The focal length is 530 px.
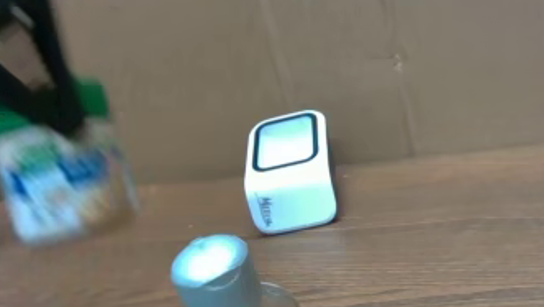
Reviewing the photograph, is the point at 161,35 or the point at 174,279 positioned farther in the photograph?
the point at 161,35

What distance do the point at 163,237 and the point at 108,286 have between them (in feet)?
0.308

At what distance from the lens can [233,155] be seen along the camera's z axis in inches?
29.49

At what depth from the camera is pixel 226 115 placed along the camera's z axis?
72.5 cm

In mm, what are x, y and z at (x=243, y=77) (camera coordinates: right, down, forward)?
(-35, -94, 688)

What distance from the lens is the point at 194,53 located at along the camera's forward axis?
70.4 cm

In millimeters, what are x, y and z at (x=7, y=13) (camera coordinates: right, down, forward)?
(-117, -62, 251)

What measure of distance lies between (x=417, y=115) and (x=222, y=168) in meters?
0.293

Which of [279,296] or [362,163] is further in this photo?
[362,163]

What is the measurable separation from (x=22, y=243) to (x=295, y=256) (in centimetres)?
43.8

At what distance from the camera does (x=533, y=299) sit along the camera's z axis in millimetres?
349

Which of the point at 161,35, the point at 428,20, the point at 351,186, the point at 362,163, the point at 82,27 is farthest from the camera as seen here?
the point at 82,27

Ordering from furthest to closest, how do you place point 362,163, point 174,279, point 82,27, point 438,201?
1. point 82,27
2. point 362,163
3. point 438,201
4. point 174,279

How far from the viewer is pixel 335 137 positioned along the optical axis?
26.32 inches

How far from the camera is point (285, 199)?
0.534 m

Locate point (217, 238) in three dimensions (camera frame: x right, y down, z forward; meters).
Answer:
(-0.019, 0.030, 0.189)

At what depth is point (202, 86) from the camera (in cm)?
72.2

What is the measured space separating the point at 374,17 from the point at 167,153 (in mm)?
371

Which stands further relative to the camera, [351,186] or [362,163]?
[362,163]

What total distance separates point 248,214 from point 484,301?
316 mm

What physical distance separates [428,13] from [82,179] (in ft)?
1.367

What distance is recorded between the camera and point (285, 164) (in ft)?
1.792

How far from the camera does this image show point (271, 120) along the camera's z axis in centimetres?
61.1
